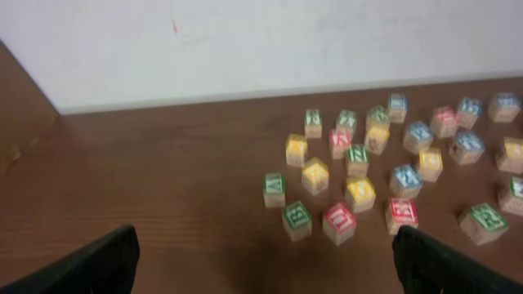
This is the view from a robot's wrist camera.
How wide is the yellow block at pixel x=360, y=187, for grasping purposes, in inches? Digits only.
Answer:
1.3
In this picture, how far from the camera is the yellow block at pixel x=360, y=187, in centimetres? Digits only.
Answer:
36.5
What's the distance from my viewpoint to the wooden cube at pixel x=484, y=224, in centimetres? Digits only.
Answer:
31.0
